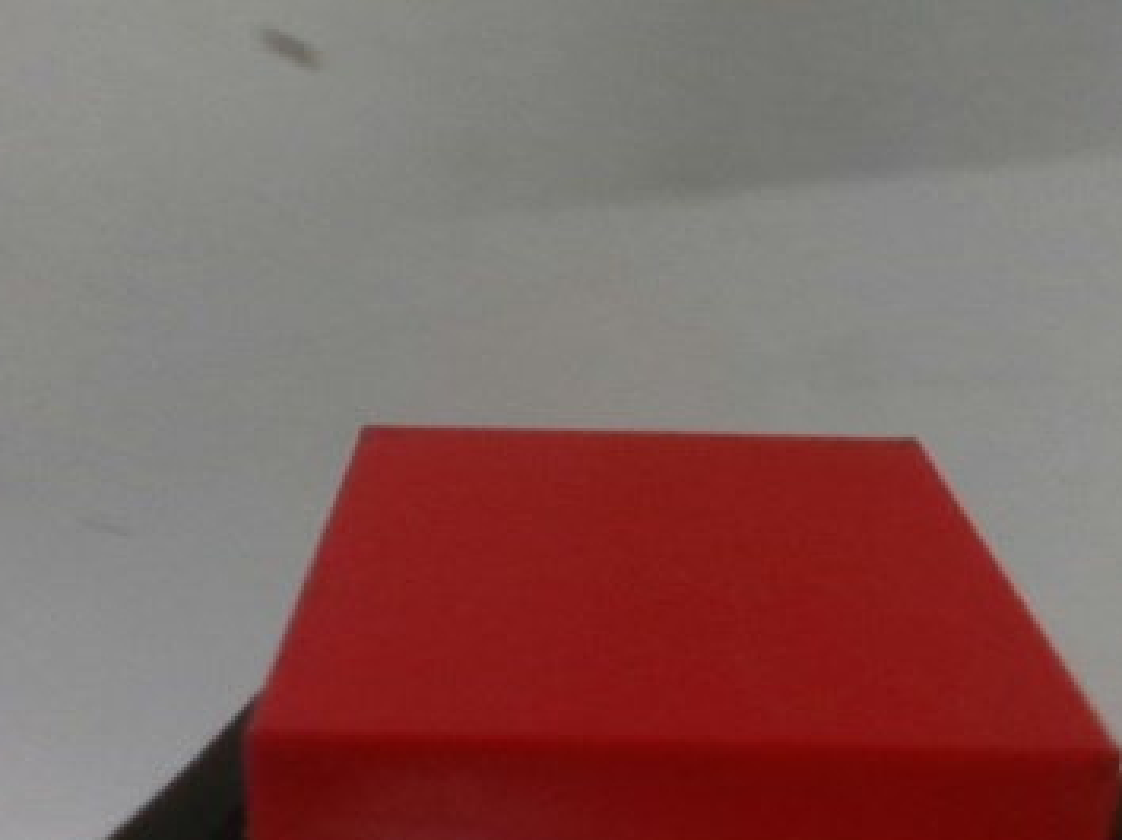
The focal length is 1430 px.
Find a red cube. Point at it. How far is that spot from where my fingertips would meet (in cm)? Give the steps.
Where the fingertips would meet: at (625, 812), depth ≈ 11.9 cm
Red cube: at (679, 740), depth ≈ 8.3 cm
Ahead = object depth - fingertip depth = 8.3 - 11.9 = -3.6 cm
Right of the fingertips ≈ 0.1 cm
Down from the fingertips ≈ -1.4 cm
Total distance = √(ahead² + right² + down²) = √((-3.6)² + 0.1² + (-1.4)²) = 3.9 cm
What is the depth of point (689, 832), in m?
0.085
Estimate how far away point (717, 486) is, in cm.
12.0
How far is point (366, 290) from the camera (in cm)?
18.7
